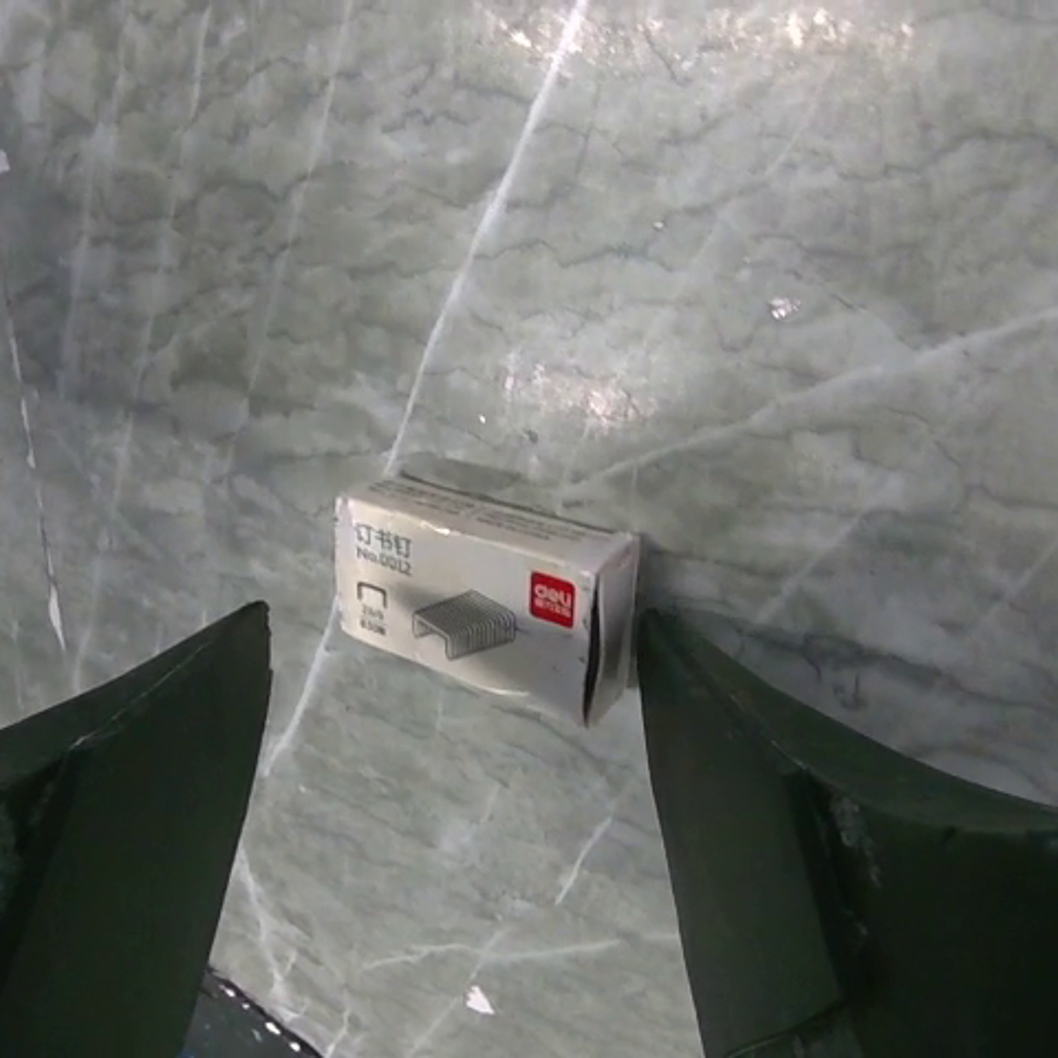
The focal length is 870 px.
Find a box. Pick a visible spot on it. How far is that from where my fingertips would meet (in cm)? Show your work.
Where the fingertips would meet: pixel (452, 633), depth: about 14.9 cm
Box: pixel (503, 596), depth: about 14.6 cm
Ahead = object depth - fingertip depth = 14.6 - 14.9 = -0.3 cm
Right of the fingertips: about 0.9 cm
Down from the fingertips: about -0.7 cm
Total distance = sqrt(ahead^2 + right^2 + down^2) = sqrt((-0.3)^2 + 0.9^2 + (-0.7)^2) = 1.2 cm
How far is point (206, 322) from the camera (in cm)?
19.4
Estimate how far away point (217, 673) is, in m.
0.119
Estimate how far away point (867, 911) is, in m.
0.060
